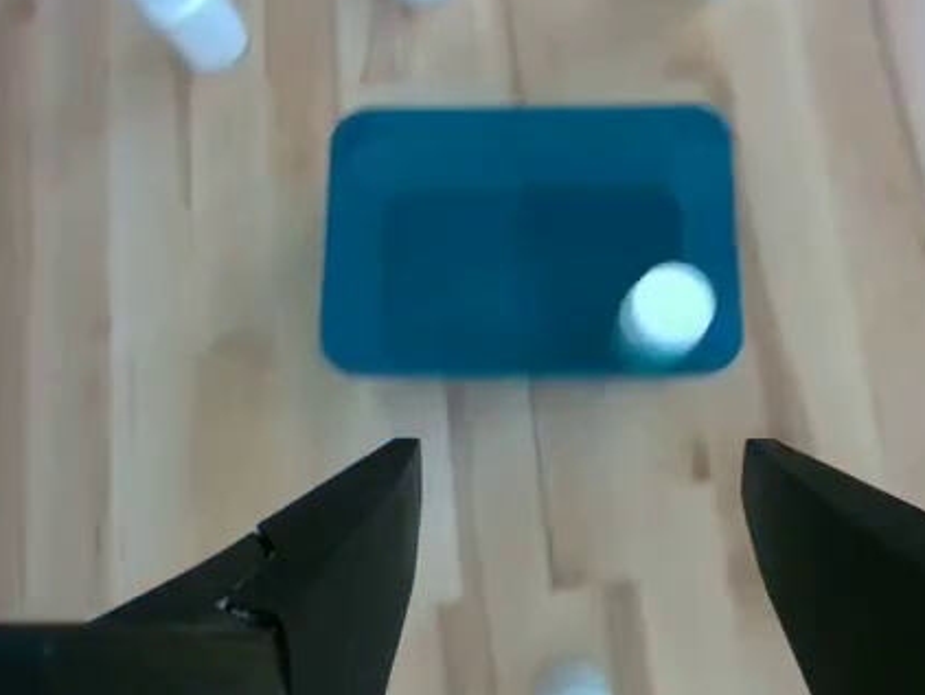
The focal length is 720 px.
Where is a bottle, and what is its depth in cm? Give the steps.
Position in the image: (669, 305)
Edge pixels: (625, 355), (704, 276)
Span in the image = √((704 - 625)² + (355 - 276)²) = 112 px
Actual span ≈ 5.0 cm
Distance = focal length · actual span / span in the image = 720 · 5.0 / 112 = 32.1 cm
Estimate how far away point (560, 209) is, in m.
0.38
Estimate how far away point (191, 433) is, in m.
0.37
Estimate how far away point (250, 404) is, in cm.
37.0
